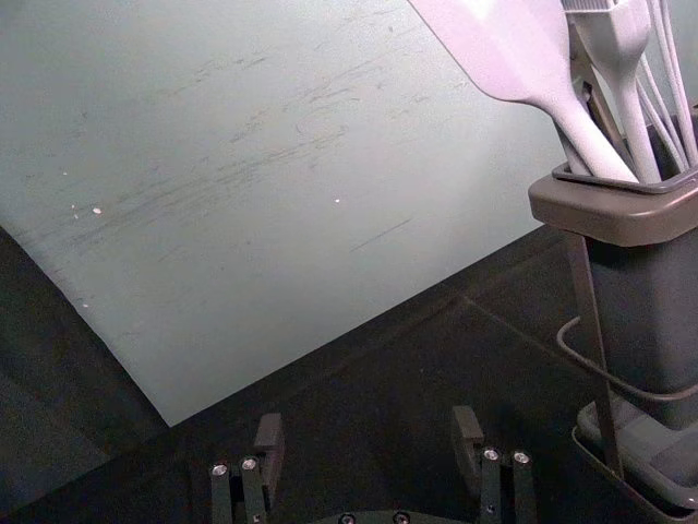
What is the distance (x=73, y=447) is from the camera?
0.589 metres

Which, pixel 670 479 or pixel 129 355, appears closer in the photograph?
pixel 670 479

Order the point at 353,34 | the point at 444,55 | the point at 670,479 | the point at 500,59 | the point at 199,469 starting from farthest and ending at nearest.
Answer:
the point at 444,55 > the point at 353,34 > the point at 199,469 > the point at 670,479 > the point at 500,59

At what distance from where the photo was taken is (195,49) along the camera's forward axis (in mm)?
575

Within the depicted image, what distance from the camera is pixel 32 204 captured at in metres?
0.569

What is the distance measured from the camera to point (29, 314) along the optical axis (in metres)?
0.553

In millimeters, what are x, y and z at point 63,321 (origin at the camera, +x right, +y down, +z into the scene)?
(-391, 90, 580)

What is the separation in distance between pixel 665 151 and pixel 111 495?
453mm

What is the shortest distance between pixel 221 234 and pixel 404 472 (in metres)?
0.480

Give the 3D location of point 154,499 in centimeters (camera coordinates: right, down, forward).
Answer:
(-15.8, 19.5, 34.1)

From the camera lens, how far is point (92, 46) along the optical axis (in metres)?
0.538

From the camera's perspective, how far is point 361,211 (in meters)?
0.720

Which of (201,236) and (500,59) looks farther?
(201,236)

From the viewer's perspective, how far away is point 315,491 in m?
0.284

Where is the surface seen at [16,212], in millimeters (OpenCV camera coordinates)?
(-445, -57, 567)

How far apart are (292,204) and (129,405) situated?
391mm

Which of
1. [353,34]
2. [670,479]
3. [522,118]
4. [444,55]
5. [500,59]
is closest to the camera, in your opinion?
[500,59]

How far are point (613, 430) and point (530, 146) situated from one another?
68.4 centimetres

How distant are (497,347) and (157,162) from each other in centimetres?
51.0

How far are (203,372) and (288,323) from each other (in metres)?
0.162

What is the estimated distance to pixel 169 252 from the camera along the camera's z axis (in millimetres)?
642

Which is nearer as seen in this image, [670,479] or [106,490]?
[670,479]

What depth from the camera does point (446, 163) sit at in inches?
29.26
